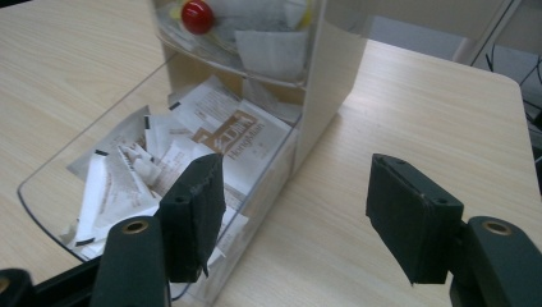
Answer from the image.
Say which is more distant from the camera: the point at column 428, row 79 or the point at column 496, row 191.

point at column 428, row 79

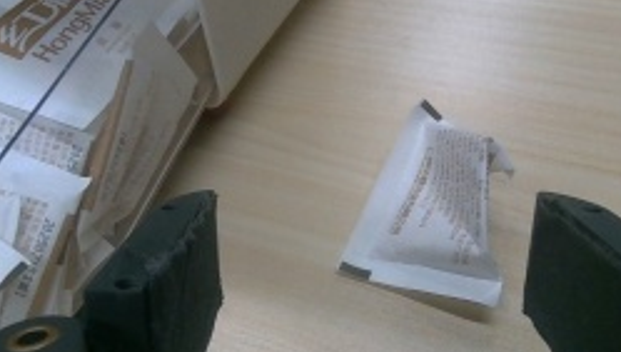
Say which is more distant from the camera: the point at column 325, row 31 or the point at column 310, row 205.

point at column 325, row 31

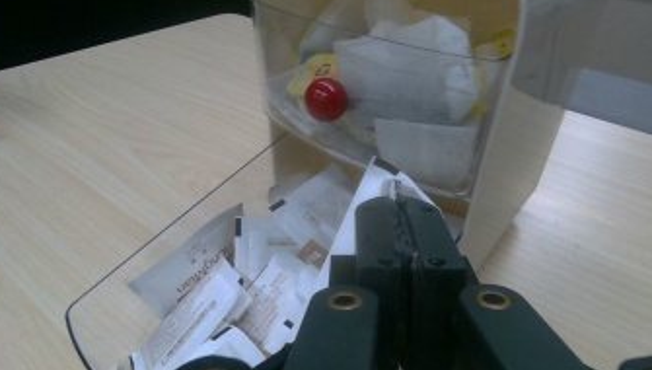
Say which is more distant from the camera: the point at column 380, row 123 or the point at column 0, row 263.

point at column 0, row 263

